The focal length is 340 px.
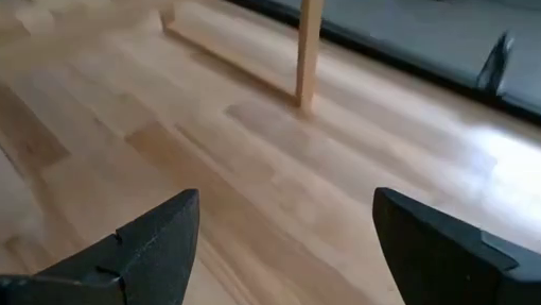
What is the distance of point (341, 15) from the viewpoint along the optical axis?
228.9 cm

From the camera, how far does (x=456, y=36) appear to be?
204.7 cm

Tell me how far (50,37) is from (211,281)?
0.17 m

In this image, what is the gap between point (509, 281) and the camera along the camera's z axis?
5.8 centimetres

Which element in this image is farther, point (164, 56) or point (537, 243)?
point (164, 56)

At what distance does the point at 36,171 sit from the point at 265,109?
225 millimetres

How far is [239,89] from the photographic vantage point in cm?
38.7

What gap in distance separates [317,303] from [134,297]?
0.19m

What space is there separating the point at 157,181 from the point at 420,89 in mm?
292

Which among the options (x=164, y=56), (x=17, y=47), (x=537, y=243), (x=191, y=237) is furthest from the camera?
(x=164, y=56)

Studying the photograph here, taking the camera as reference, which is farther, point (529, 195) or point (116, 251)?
point (529, 195)

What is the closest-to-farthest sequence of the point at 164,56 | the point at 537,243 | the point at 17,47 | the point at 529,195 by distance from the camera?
the point at 17,47
the point at 537,243
the point at 529,195
the point at 164,56

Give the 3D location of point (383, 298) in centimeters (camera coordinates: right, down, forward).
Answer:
(7.4, 9.5, 23.0)

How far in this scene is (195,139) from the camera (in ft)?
1.09

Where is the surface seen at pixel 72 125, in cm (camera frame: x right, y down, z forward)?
(-20.4, -2.7, 34.4)

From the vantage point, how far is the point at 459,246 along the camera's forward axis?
7.0 centimetres

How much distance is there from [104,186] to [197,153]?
0.280 feet

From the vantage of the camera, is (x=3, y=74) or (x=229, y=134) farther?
(x=229, y=134)

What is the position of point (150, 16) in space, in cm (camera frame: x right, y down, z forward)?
(-6.3, -7.1, 17.6)

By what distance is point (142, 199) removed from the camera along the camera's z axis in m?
0.28

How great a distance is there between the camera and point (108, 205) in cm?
27.9

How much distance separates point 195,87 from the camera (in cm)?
39.0

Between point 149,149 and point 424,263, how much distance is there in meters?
0.29
